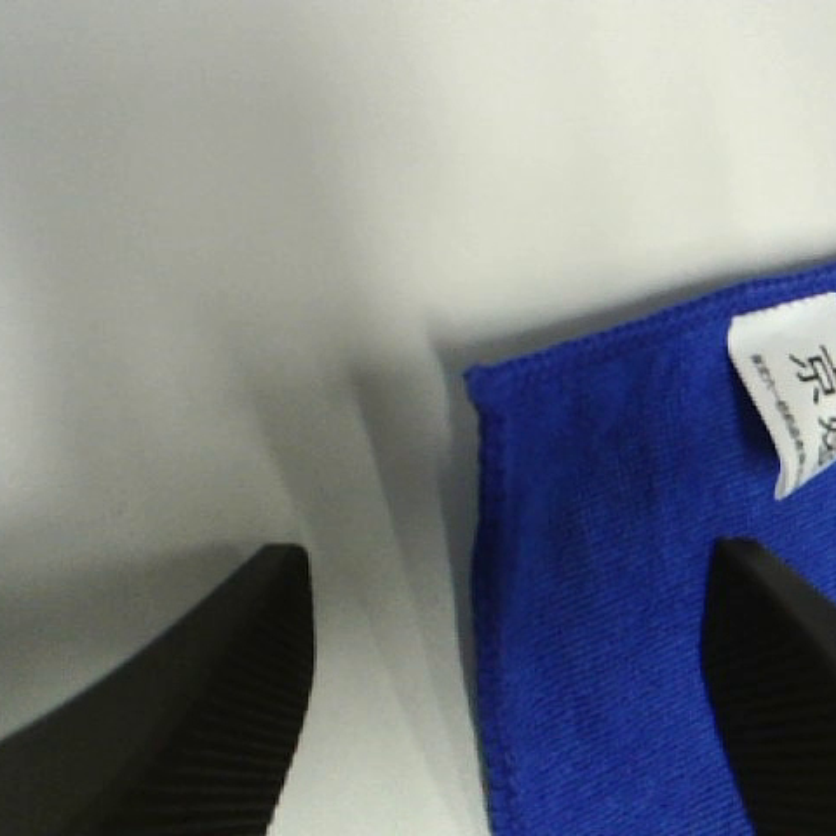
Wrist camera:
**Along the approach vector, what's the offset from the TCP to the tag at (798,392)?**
37 mm in the pointing direction.

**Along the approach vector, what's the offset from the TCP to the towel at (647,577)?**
25 mm in the pointing direction.

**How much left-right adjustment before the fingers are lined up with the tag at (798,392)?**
52 mm to the right, roughly.

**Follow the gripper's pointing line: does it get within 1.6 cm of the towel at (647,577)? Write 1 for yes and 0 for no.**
0

